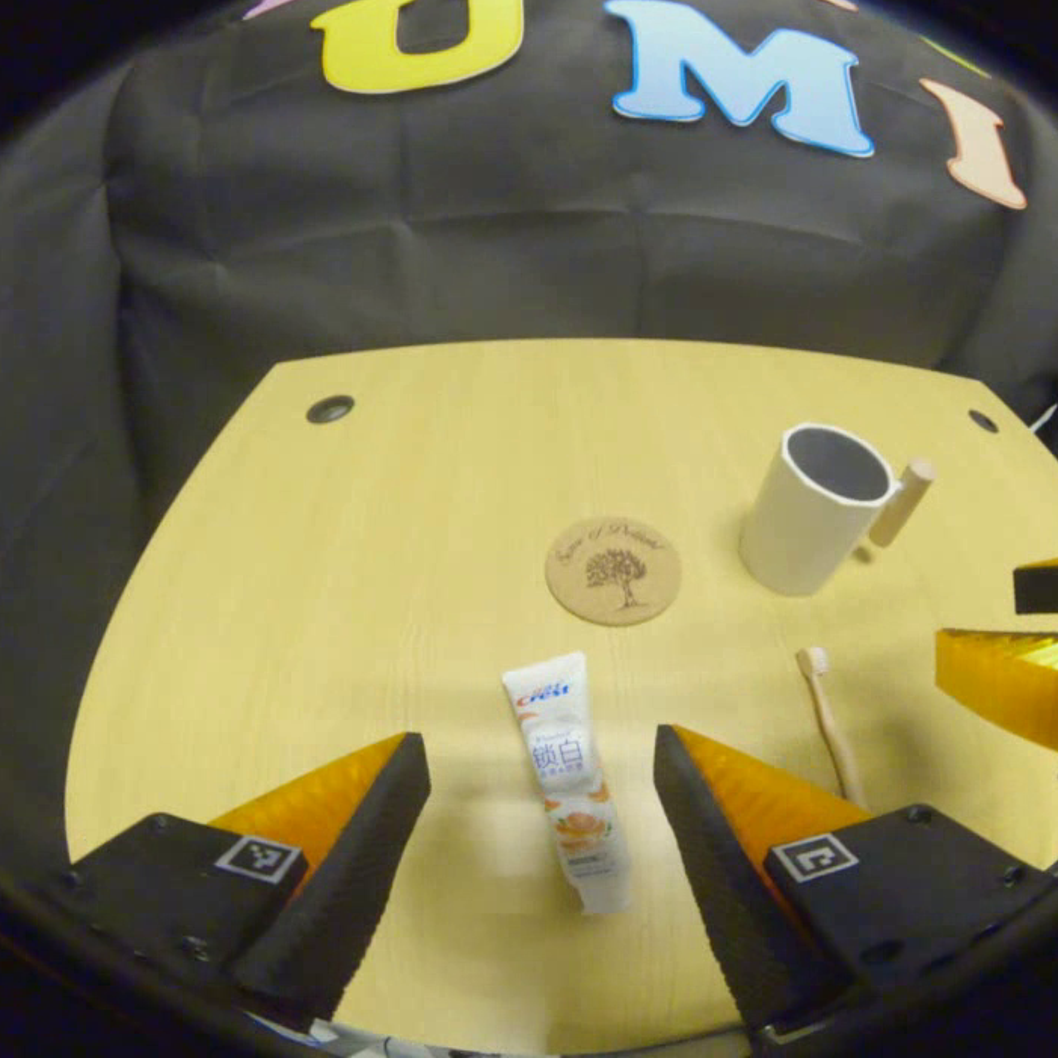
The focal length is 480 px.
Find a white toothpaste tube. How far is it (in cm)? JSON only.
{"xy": [548, 693], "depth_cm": 24.9}
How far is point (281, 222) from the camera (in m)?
0.45
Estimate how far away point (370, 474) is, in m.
0.42
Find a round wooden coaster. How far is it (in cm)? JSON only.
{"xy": [615, 557], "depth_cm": 35.2}
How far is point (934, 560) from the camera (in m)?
0.33
